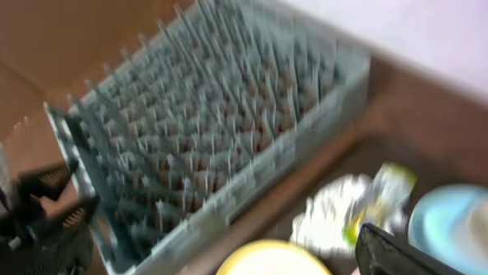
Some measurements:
In the frame, the light blue bowl seen at (442,210) relative to the yellow plate seen at (270,269) is on the right.
the on-screen vertical direction for getting the light blue bowl seen at (442,210) to the yellow plate seen at (270,269) is down
